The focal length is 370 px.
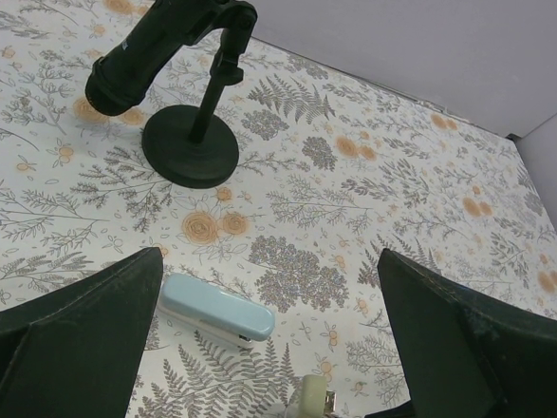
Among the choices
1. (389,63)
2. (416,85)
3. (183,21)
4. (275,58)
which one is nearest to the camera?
(183,21)

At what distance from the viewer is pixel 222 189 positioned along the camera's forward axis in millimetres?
440

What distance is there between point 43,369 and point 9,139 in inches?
14.62

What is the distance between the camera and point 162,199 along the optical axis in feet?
1.308

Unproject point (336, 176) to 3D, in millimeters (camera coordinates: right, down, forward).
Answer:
(84, -47, 540)

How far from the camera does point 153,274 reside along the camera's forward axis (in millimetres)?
139

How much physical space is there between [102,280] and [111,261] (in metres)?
0.264

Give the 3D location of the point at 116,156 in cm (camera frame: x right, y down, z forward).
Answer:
(-17.6, -5.7, 40.0)

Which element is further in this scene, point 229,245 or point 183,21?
point 229,245

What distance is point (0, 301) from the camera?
29.1 cm

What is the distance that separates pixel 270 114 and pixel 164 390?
0.381m

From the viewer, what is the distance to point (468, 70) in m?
0.734

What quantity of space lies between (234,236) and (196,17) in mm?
221

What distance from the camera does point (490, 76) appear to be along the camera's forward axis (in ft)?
2.456

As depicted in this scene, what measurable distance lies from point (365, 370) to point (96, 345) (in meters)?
0.370

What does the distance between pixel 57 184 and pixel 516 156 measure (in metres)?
0.901

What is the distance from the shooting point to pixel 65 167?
1.211 ft

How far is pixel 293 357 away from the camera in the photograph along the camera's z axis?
37.6 cm

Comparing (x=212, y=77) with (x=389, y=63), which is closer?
(x=212, y=77)

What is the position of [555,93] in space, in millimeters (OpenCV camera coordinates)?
(594, -247, 797)

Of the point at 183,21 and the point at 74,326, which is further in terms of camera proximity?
the point at 183,21

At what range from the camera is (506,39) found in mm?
680

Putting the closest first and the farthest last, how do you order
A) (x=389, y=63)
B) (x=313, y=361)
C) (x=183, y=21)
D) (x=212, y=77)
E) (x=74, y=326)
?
(x=74, y=326), (x=183, y=21), (x=212, y=77), (x=313, y=361), (x=389, y=63)
